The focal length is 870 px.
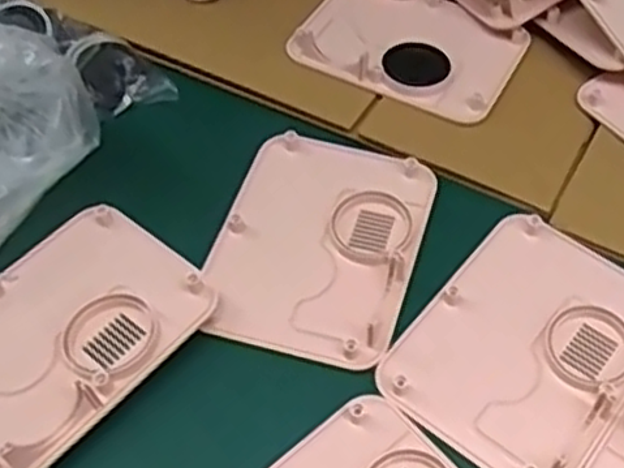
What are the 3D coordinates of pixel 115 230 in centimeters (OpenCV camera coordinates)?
(-9.5, -0.2, 43.1)

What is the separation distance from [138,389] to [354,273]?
11.3 centimetres

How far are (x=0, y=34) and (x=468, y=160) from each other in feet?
0.809

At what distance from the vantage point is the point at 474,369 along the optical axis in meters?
0.390

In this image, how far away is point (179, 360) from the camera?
1.296 ft

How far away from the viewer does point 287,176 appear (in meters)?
0.459

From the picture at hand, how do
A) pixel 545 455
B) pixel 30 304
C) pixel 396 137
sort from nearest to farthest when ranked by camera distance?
pixel 545 455
pixel 30 304
pixel 396 137

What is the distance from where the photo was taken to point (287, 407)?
0.381 m

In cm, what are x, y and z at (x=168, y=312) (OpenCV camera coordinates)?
(-6.5, 3.5, 40.3)

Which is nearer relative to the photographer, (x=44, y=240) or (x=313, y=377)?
(x=313, y=377)

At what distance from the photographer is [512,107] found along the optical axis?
19.03 inches

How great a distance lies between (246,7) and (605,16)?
225 millimetres

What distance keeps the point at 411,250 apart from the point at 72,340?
163 millimetres

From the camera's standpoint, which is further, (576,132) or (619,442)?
(576,132)

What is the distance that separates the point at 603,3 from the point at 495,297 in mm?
188

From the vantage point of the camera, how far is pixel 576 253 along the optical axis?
42.2cm

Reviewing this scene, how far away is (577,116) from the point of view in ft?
1.581

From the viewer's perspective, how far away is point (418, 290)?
16.31 inches

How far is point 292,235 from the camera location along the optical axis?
439mm

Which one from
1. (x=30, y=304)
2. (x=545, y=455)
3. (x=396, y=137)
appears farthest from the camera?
(x=396, y=137)

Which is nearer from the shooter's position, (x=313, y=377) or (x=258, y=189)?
(x=313, y=377)

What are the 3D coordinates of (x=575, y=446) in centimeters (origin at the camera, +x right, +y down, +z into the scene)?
(11.2, 9.1, 36.4)

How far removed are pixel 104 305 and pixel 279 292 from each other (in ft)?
0.262
